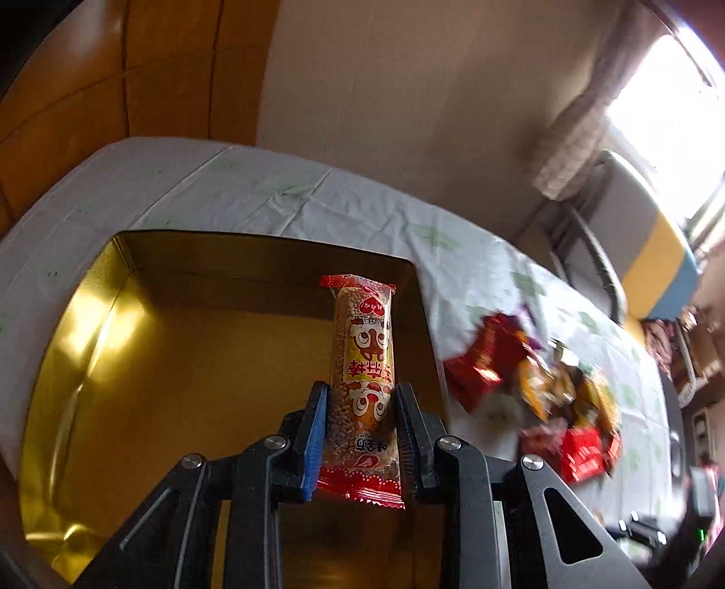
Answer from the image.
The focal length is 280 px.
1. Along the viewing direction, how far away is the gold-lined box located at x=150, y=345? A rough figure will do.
Along the camera's viewing axis, the gold-lined box located at x=150, y=345 is 0.18 metres out.
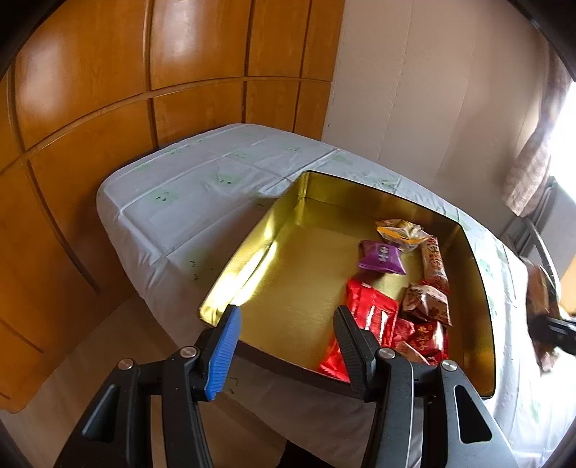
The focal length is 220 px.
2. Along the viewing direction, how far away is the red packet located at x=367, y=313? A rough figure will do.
Along the camera's viewing axis, the red packet located at x=367, y=313 is 0.20 metres out.
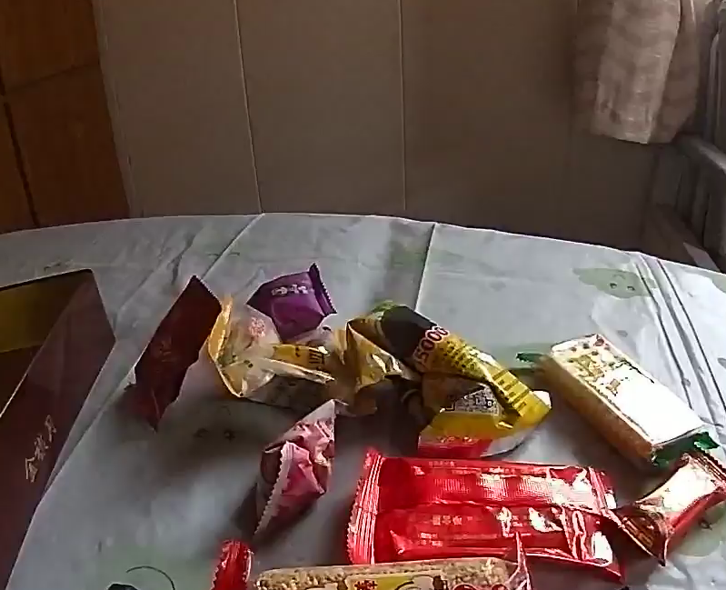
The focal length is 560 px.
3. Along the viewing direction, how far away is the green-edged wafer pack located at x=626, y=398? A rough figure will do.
Along the camera's viewing axis, the green-edged wafer pack located at x=626, y=398 is 0.26 metres out.
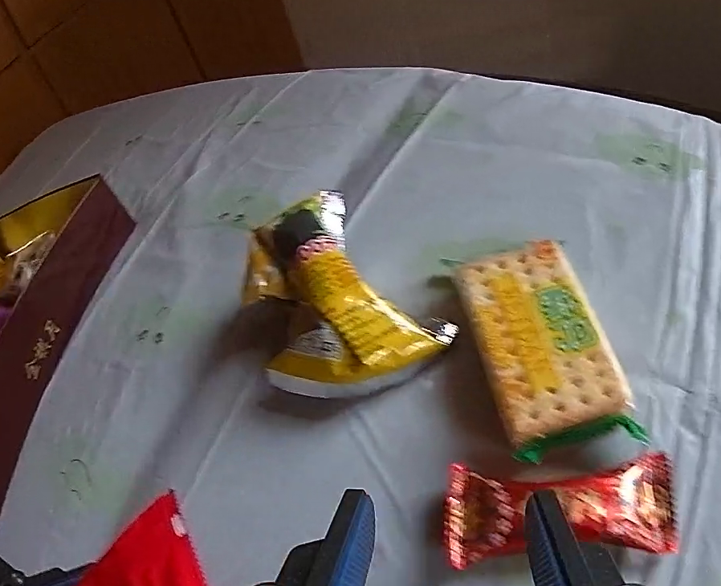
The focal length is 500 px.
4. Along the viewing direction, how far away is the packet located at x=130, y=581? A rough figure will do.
Along the camera's viewing axis, the packet located at x=130, y=581 is 0.16 metres out.
